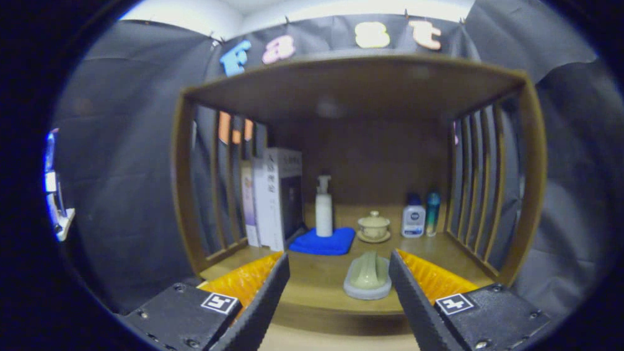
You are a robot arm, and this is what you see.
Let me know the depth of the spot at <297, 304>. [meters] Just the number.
0.242
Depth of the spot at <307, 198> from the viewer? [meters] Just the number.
0.591
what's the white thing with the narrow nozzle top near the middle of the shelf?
It's a white pump bottle.
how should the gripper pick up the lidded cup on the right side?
Grip it gently and keep it level, since the lid looks loose and could slide off.
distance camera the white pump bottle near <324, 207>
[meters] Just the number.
0.528
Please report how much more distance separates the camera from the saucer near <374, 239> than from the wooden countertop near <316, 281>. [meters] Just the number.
0.153
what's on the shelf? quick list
books, folded blue cloth, bottles, lidded cup on a saucer, pale green item on a light base
